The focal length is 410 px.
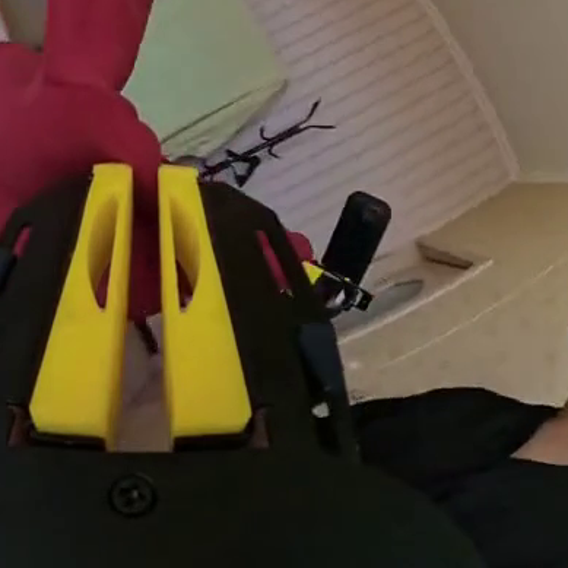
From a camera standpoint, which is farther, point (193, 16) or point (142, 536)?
point (193, 16)

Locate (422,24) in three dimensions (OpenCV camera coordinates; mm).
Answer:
(1062, -1646, 2417)

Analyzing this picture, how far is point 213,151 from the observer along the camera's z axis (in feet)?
7.77

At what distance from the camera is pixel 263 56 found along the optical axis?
213.7 centimetres

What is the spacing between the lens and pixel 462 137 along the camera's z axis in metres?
2.60

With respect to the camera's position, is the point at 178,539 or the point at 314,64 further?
the point at 314,64

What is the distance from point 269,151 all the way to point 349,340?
4.029ft

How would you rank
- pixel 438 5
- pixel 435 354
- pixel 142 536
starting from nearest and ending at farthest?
pixel 142 536
pixel 435 354
pixel 438 5

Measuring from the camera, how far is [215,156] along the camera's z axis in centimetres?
240.5

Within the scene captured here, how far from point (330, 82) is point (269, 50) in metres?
0.50

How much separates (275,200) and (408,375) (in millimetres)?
1431

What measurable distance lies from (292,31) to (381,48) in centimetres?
61.1

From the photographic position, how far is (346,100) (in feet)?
8.17

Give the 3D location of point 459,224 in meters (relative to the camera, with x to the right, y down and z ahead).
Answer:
(1.133, -0.323, 2.584)

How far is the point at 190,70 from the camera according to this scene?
204.5 centimetres

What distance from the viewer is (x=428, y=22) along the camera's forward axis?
2417mm

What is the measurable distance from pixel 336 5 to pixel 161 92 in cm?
137.6

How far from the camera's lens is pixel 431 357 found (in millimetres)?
1520

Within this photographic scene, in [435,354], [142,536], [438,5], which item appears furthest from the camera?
[438,5]

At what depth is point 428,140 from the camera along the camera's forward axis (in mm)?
2587

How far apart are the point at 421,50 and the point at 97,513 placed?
3.02m

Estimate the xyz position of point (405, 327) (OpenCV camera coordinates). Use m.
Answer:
(0.523, 0.199, 1.804)
